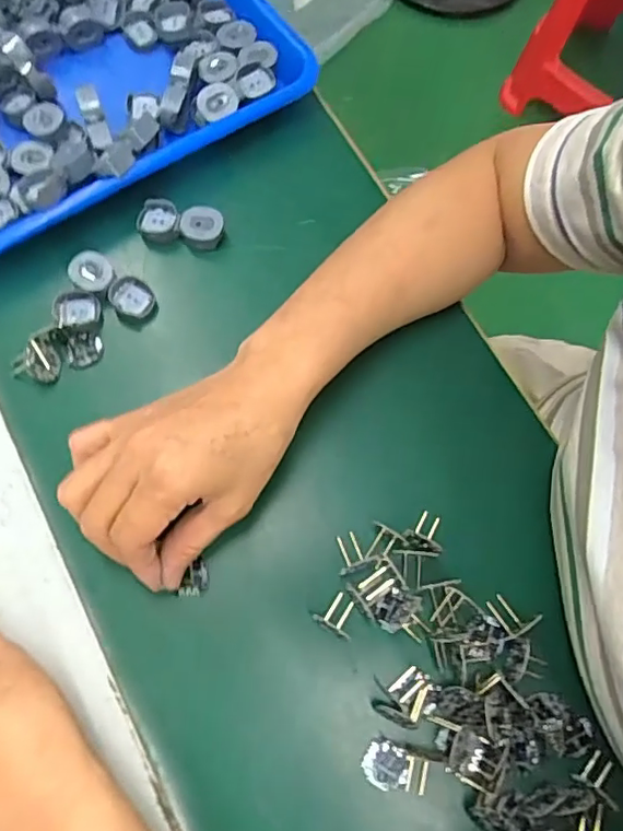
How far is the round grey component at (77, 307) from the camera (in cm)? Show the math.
Edges: (52, 309), (102, 309)
True span ≈ 3.2 cm
Apparent span = 102 − 52 = 50 px
Focal length ≈ 620 px
Depth = focal length × true span ÷ apparent span = 620 × 3.2 ÷ 50 = 39.7 cm
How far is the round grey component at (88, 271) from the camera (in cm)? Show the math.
Edges: (67, 271), (114, 271)
True span ≈ 3.1 cm
Apparent span = 114 − 67 = 47 px
Depth = focal length × true span ÷ apparent span = 620 × 3.1 ÷ 47 = 40.9 cm
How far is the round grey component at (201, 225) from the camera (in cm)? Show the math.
Edges: (178, 227), (224, 227)
True span ≈ 3.1 cm
Apparent span = 224 − 178 = 46 px
Depth = focal length × true span ÷ apparent span = 620 × 3.1 ÷ 46 = 41.8 cm
